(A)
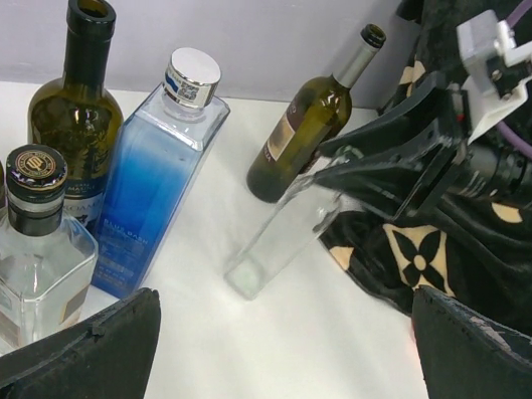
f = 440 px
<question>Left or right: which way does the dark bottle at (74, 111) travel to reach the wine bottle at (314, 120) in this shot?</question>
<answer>right</answer>
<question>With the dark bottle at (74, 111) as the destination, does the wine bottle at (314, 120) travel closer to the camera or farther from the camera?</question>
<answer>closer</answer>
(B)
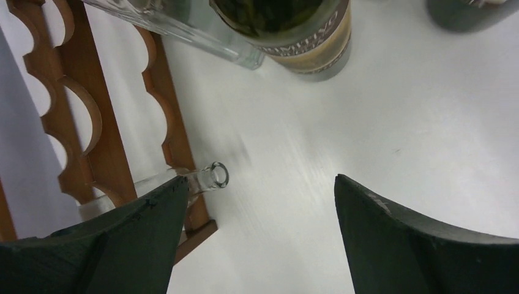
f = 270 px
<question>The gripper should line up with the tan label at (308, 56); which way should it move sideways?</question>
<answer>right</answer>
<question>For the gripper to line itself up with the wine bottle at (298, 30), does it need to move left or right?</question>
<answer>right</answer>
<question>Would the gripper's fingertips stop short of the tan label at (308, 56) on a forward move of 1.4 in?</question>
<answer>Yes</answer>
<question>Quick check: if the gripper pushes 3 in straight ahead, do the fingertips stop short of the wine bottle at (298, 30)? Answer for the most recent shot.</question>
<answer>No</answer>
